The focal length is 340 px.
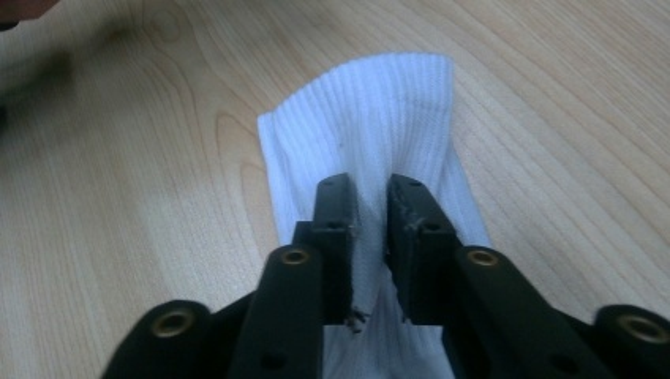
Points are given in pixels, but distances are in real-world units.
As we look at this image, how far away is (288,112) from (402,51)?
6.2cm

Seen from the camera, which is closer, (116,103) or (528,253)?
(528,253)

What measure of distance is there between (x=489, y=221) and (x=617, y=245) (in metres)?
0.041

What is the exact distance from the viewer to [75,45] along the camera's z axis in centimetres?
17.8

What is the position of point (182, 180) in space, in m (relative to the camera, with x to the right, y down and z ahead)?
(-0.063, -0.003, 0.142)

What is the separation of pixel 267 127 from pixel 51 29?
5.80 inches

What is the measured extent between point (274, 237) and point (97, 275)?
0.072 m

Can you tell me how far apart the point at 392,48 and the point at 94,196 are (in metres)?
0.144

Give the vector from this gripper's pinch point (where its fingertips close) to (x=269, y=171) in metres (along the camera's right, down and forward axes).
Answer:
(-0.034, -0.013, 0.022)

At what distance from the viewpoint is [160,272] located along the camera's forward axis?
5.13 inches

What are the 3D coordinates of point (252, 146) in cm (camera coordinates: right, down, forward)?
(-3.4, -1.8, 14.4)

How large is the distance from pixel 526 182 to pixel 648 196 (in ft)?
0.129

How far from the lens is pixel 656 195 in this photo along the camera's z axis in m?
0.118

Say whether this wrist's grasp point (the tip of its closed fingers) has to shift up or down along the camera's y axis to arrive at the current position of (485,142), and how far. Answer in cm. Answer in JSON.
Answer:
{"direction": "up", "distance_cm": 2.4}

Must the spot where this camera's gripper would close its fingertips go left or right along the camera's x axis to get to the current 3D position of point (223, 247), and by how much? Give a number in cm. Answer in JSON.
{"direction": "left", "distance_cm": 5.1}

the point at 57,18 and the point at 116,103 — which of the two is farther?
the point at 57,18

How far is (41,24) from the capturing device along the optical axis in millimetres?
186

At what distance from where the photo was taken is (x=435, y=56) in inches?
4.67

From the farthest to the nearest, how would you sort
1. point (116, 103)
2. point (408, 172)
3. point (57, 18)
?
point (57, 18)
point (116, 103)
point (408, 172)

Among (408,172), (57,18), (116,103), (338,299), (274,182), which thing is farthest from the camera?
(57,18)

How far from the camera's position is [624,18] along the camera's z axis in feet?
0.470

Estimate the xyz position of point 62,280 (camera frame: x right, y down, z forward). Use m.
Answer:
(-0.107, 0.036, 0.134)

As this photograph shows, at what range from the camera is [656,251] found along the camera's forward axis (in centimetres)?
11.2

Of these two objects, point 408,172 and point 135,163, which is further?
point 135,163

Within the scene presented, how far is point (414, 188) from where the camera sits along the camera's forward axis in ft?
0.299

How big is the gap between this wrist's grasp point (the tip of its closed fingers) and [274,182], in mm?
37

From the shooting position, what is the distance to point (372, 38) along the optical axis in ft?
0.510
